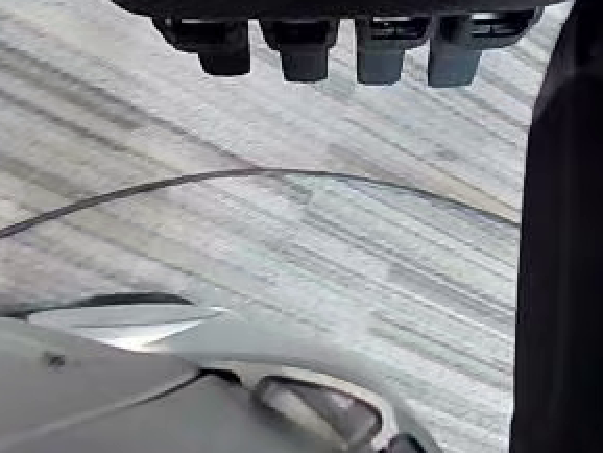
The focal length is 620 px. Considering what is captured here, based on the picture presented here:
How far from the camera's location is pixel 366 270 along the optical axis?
704mm

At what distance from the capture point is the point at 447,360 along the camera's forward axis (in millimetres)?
746

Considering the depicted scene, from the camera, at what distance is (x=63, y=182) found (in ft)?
1.898

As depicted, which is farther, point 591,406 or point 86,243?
point 86,243

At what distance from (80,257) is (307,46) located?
1.667ft

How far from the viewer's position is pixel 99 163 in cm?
58.8

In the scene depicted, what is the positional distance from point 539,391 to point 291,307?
2.055 ft

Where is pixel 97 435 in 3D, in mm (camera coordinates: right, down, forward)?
(-28, 28, 91)

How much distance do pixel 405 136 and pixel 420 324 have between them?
22.0cm

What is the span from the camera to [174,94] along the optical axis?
2.009ft

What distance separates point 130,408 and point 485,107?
71.6 cm

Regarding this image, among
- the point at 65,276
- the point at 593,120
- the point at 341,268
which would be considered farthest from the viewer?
the point at 341,268

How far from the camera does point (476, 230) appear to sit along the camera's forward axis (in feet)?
2.483

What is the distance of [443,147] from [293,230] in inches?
8.55

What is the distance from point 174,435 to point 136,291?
0.524 m

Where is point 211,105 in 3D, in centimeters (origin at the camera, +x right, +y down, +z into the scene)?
(-9.1, -12.3, 62.7)

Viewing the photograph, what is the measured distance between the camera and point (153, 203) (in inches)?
24.07

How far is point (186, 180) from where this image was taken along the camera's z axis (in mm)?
625

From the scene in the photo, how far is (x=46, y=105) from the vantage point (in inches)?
22.53

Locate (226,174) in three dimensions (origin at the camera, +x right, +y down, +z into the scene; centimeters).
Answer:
(-7.7, -5.4, 64.0)

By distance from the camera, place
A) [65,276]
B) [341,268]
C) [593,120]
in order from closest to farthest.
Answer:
[593,120]
[65,276]
[341,268]

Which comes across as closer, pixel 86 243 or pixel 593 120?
pixel 593 120
